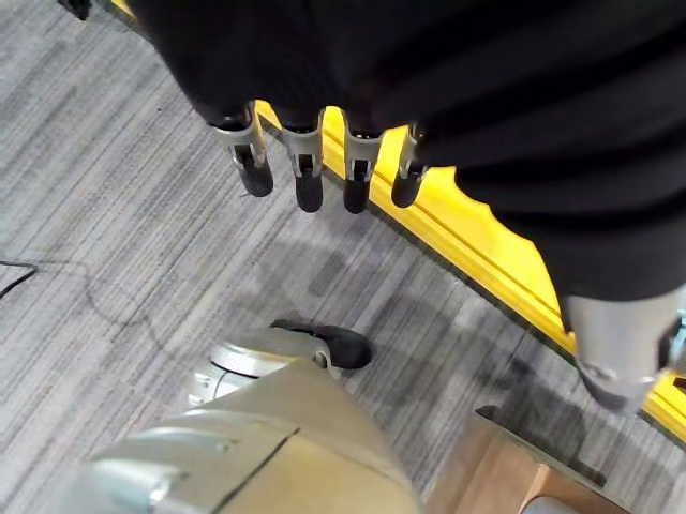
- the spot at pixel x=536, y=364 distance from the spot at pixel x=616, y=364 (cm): 61.8
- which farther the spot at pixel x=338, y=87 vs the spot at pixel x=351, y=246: spot at pixel x=351, y=246
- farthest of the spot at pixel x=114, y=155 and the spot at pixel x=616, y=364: spot at pixel x=114, y=155
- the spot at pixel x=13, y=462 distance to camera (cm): 51.4
